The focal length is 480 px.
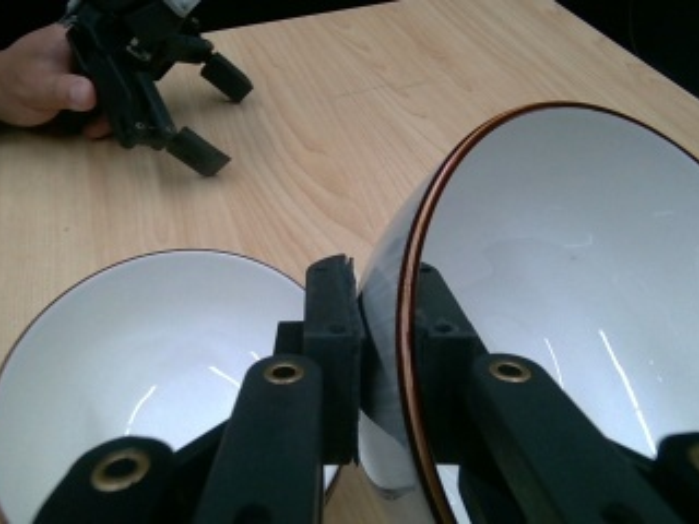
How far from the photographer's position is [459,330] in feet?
0.243

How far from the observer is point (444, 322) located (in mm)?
76

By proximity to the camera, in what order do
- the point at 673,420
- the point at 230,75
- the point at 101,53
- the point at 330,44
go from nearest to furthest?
1. the point at 673,420
2. the point at 101,53
3. the point at 230,75
4. the point at 330,44

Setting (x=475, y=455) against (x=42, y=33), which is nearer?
(x=475, y=455)

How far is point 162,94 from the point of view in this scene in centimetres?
40.9

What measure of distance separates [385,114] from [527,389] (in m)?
0.369

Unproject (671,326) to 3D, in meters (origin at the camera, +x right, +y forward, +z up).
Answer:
(0.094, 0.142, -0.019)

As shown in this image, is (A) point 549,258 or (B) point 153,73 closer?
(A) point 549,258

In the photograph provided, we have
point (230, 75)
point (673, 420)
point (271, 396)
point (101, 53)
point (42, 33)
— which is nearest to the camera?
point (271, 396)

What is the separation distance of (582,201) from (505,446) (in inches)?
4.17

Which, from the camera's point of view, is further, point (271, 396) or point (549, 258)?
point (549, 258)

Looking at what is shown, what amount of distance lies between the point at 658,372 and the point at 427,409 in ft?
0.347

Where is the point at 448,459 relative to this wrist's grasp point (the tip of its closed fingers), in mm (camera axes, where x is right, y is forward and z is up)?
(11, -38, -25)

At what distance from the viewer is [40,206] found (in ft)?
1.059

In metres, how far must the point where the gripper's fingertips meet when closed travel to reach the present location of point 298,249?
0.202

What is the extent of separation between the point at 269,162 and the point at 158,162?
8.5cm

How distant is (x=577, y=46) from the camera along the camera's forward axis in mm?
490

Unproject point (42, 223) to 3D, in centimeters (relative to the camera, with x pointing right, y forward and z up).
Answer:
(-20.9, 31.3, 2.6)

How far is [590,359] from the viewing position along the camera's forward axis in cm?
15.4

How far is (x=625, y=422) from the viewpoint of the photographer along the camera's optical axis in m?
0.145

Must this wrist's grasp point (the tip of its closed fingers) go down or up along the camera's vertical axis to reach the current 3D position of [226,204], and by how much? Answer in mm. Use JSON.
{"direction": "up", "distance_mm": 47}

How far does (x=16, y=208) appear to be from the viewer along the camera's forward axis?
32.0 cm

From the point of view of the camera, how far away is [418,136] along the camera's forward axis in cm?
38.8

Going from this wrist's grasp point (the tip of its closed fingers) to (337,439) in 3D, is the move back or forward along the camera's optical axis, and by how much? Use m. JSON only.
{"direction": "back", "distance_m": 0.037}

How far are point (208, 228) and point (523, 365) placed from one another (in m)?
0.279

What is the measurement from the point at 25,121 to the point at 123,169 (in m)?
0.074

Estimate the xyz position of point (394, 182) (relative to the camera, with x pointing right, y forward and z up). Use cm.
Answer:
(3.3, 35.3, 5.9)
